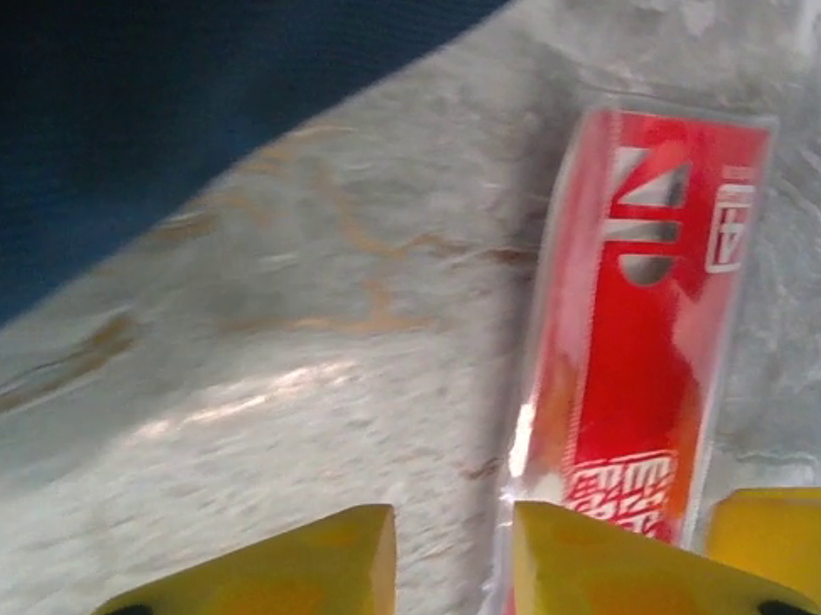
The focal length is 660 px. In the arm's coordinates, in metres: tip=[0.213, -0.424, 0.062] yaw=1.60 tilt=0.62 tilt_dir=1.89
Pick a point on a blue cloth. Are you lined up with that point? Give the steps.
Blue cloth: pixel (105, 44)
Going straight down, the gripper lands at: (323, 421)
Offset right in the picture ~ -0.031 m
Offset up in the picture ~ 0.067 m
Picture right, in the arm's axes = (cos(yaw), sin(yaw)) = (cos(1.60), sin(1.60)) = (-0.029, 1.000)
Picture up, in the arm's axes = (-sin(yaw), cos(yaw)) = (-1.000, -0.029)
Move = offset right * picture right + offset up * picture up = -0.031 * (-0.029, 1.000) + 0.067 * (-1.000, -0.029) = (-0.066, -0.033) m
Goal = tip + move = (0.213, -0.424) + (-0.066, -0.033) = (0.147, -0.457) m
Length of the move = sqrt((-0.066)**2 + (-0.033)**2) = 0.074 m
Lined up (within 0.02 m)? 0.074 >= 0.02, so no
